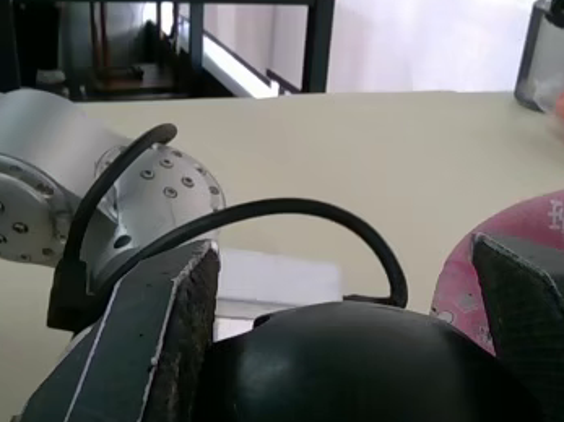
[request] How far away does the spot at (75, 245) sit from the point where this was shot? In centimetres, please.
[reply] 24.2 centimetres
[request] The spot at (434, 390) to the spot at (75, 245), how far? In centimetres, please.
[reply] 19.5 centimetres
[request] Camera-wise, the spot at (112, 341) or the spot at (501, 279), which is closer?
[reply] the spot at (112, 341)
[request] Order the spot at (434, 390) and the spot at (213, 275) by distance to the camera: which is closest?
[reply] the spot at (434, 390)
